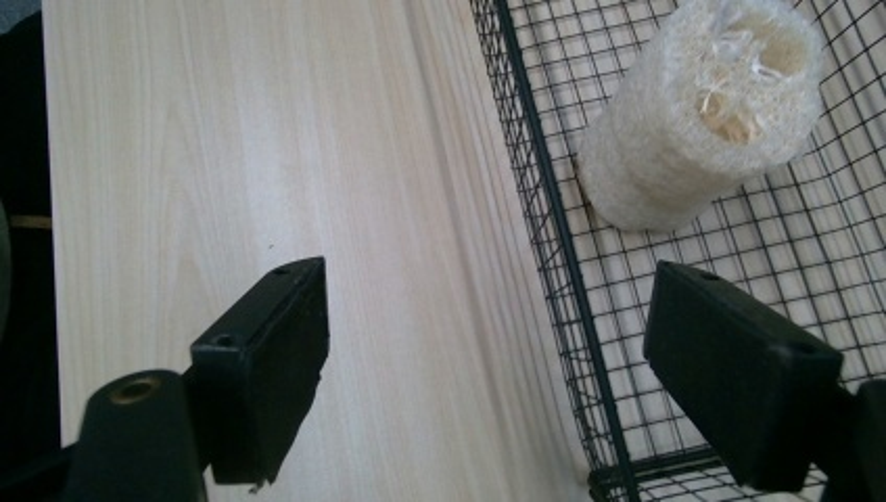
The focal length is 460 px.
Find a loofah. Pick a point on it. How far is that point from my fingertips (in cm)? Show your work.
Where the fingertips would meet: pixel (478, 277), depth ~ 11.2 cm
Loofah: pixel (698, 116), depth ~ 14.8 cm
Forward = object depth - fingertip depth = 14.8 - 11.2 = 3.6 cm
Right of the fingertips ~ 7.5 cm
Down from the fingertips ~ -5.1 cm
Distance = sqrt(forward**2 + right**2 + down**2) = sqrt(3.6**2 + 7.5**2 + (-5.1)**2) = 9.8 cm
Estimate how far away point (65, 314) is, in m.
0.228
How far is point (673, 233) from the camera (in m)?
0.219
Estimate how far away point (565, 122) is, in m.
0.233
